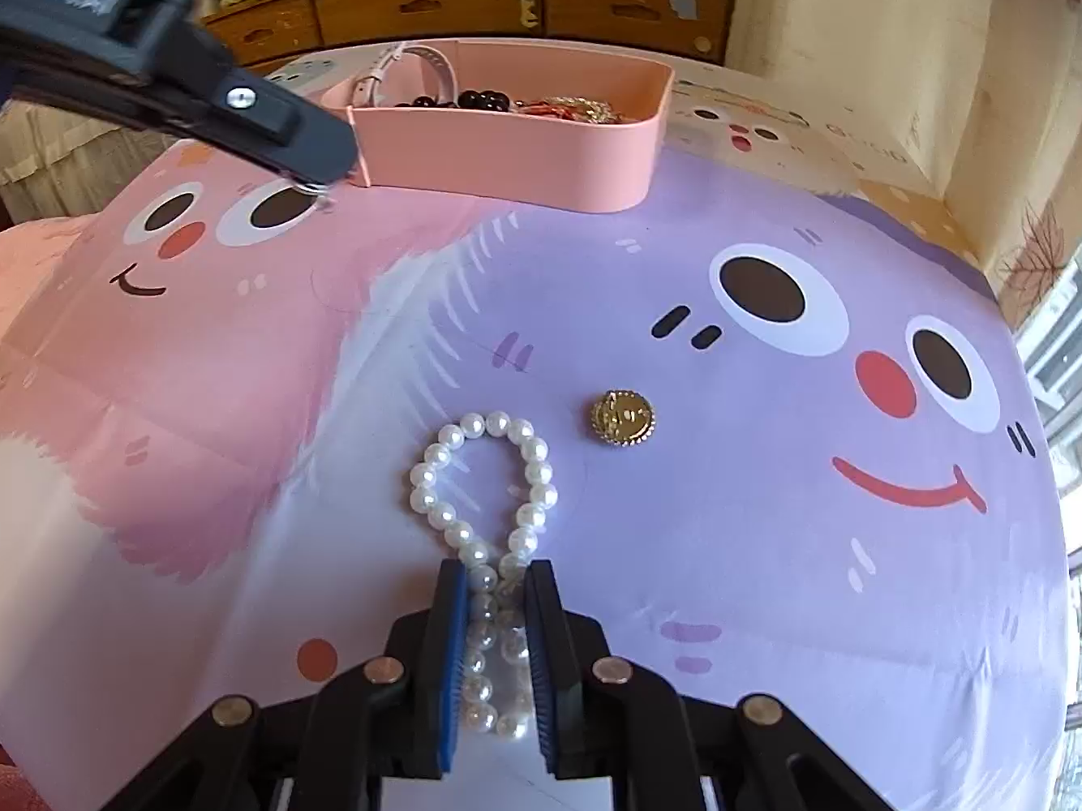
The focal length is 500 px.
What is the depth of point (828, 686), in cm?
10.7
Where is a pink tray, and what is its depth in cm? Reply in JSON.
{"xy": [509, 155], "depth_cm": 19.5}
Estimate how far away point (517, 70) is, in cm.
25.8
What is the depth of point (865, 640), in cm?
11.2
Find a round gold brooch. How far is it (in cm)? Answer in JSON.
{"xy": [621, 418], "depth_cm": 14.9}
